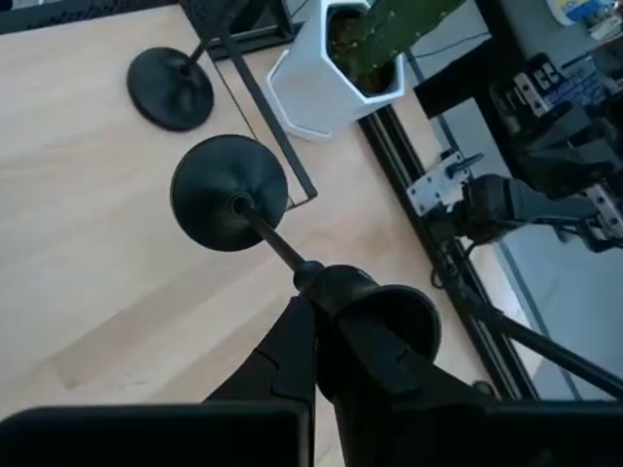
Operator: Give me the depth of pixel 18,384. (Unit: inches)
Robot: 13.2 in.
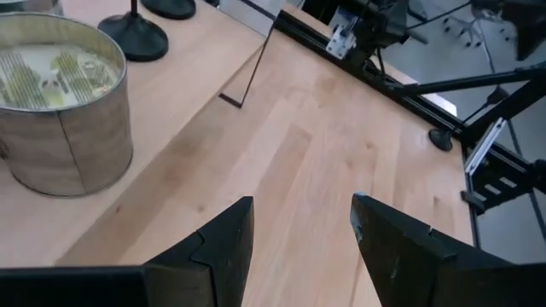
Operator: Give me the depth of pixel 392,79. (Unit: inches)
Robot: 29.8 in.
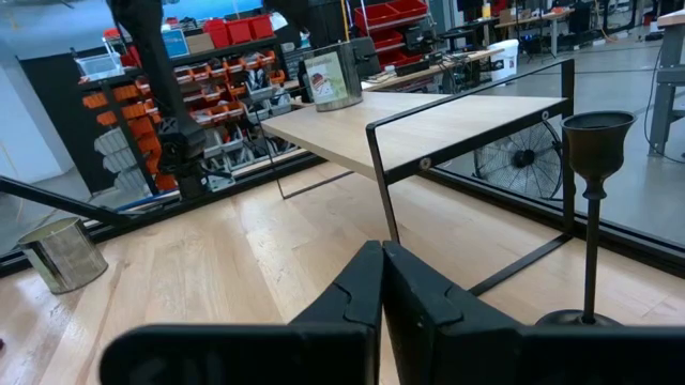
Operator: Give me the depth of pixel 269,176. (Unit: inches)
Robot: 30.1 in.
